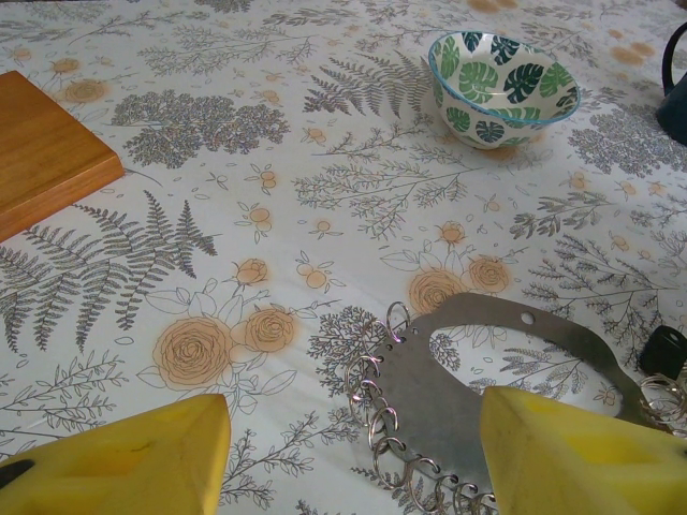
Q1. Find how much the wooden board at [54, 161] is above or below the end effector axis, per the wrist camera.
A1. 0.5 inches up.

Q2. Is the leaf-patterned bowl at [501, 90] less than 27 inches from the gripper's fingertips?
a: Yes
b: No
A2. a: Yes

Q3. Am I to the right of the wooden board at [54, 161], meaning I should slide left?
a: Yes
b: No
A3. a: Yes

Q4. how far forward along the approach axis is the wooden board at [54, 161] relative to the finger tips
a: 32.2 inches
b: 19.8 inches
c: 7.4 inches
d: 12.1 inches
A4. c: 7.4 inches

